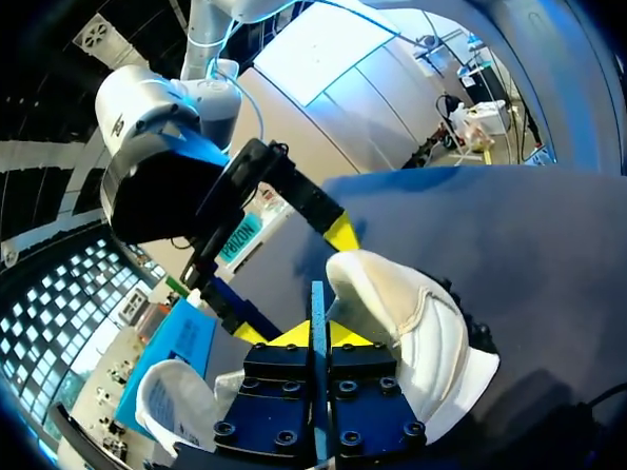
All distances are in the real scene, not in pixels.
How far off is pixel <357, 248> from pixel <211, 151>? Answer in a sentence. Going straight from pixel <211, 151> to pixel <357, 248> covers 12.8 cm.
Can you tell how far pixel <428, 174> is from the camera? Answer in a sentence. The camera depth at pixel <428, 174> is 33.7 cm.
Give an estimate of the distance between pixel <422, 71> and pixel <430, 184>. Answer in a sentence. Pixel <422, 71> and pixel <430, 184> are 271.6 cm apart.
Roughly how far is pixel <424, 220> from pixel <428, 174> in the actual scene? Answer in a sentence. Measured point to point, pixel <424, 220> and pixel <428, 174> are 12.4 cm apart.
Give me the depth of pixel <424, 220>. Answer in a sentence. Measured from the camera, pixel <424, 220> is 26.5 cm away.
